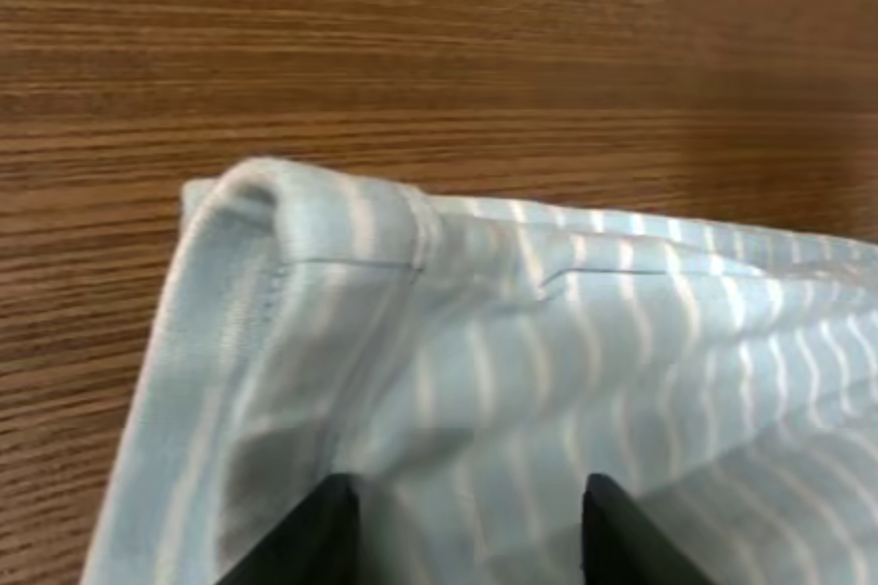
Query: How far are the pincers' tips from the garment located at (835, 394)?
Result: 4.0 in.
